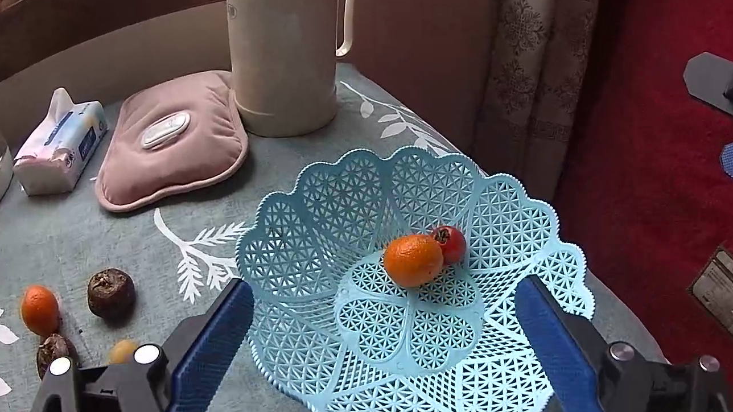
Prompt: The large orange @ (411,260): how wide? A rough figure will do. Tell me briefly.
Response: Around 4 centimeters, I'd say.

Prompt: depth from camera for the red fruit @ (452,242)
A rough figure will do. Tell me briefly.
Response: Around 25 centimeters.

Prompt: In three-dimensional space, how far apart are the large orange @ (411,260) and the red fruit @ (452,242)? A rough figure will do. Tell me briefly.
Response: roughly 4 centimeters

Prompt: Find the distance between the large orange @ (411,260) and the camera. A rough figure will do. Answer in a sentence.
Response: The depth is 22 centimeters.

